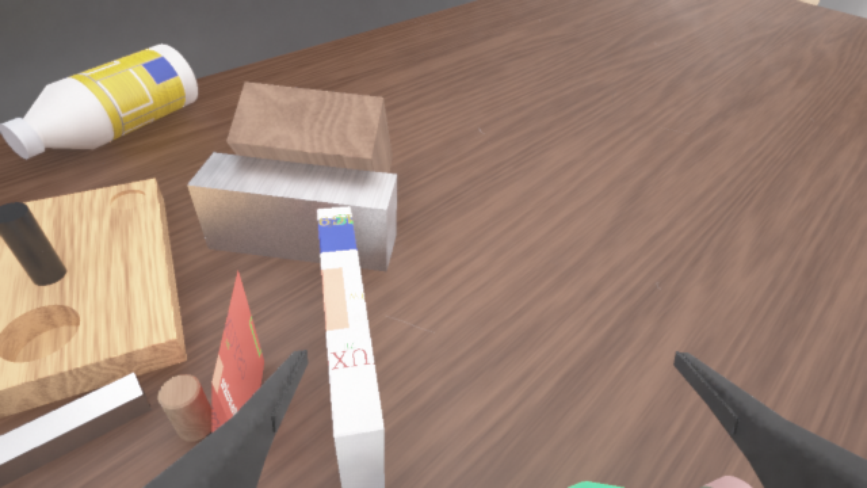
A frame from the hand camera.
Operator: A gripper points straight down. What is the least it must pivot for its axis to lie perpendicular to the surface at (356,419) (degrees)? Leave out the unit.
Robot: 0
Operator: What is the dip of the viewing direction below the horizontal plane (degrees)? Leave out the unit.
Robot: 43
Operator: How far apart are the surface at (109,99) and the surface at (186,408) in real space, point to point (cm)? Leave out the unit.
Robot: 31.8
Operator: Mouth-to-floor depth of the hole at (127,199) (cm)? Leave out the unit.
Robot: 0.3
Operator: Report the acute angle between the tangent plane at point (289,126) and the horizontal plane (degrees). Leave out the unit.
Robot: 28
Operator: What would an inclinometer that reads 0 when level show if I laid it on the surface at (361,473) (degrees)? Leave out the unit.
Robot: 90
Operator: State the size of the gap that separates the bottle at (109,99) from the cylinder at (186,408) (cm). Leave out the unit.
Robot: 27.9
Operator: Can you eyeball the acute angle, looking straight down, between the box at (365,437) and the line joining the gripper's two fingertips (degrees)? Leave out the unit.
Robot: 78
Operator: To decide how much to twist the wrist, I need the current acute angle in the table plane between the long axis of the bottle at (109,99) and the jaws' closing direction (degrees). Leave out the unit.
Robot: 61
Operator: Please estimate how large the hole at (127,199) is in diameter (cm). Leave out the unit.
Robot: 2.4
